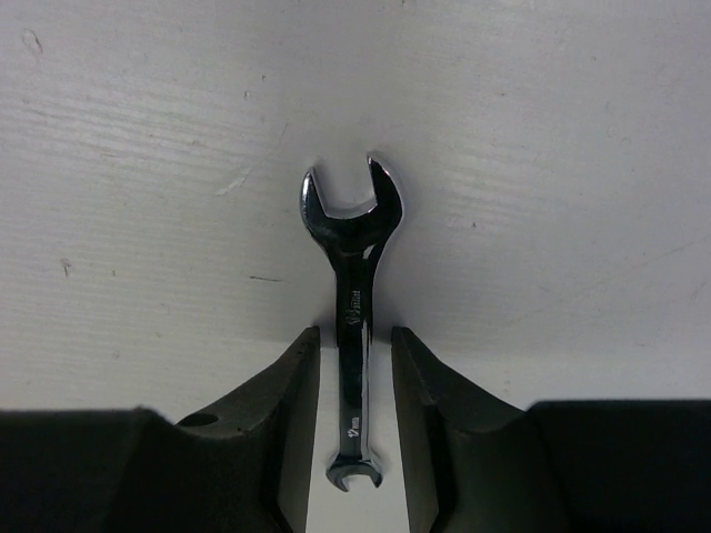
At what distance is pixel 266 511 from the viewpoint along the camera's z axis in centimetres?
6.6

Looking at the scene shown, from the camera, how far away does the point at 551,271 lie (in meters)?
0.135

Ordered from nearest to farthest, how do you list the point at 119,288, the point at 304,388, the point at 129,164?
the point at 304,388 < the point at 129,164 < the point at 119,288

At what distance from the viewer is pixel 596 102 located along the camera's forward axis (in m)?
0.108

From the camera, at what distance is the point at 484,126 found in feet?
0.366

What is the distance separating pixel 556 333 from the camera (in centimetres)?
14.8

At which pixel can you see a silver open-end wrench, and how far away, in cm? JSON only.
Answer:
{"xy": [354, 301], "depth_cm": 13.8}

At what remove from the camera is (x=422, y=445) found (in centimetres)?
7.3

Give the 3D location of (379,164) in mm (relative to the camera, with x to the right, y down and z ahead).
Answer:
(5, -28, 116)

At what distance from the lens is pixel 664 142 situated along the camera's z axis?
113mm

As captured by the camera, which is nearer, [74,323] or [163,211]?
[163,211]

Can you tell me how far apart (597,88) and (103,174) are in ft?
0.430

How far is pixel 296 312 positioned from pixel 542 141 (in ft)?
0.294

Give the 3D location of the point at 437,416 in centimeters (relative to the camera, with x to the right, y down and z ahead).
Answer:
(1.3, 2.4, 7.2)

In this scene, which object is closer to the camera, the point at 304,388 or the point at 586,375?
the point at 304,388

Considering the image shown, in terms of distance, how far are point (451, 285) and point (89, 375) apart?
0.448 feet

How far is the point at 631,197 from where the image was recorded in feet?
0.399

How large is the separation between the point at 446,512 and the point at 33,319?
5.91 inches
